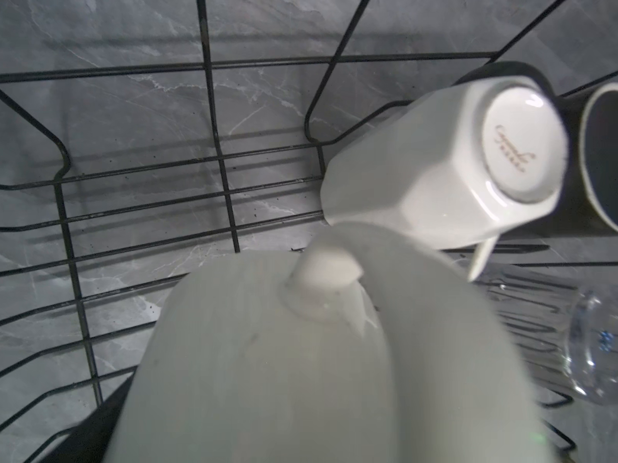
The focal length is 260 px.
**Question:** Check if the plain white mug located at (278, 361) is closer to camera than pixel (522, 328). True or false?
**Answer:** true

**Question:** How far back from the lens is pixel (202, 208)? A rough figure will do.
**Answer:** Roughly 20 cm from the viewpoint.

**Question:** How much distance separates the camera from pixel (150, 153)? A rough figure will do.
**Answer:** Close to 19 cm.

**Question:** Is the distance from the camera to pixel (89, 234) smaller than the distance from the camera to pixel (430, 127)? True or false?
**Answer:** false

**Question:** Estimate the distance from the camera to pixel (168, 217). A rough figure will do.
**Answer:** About 19 cm from the camera.

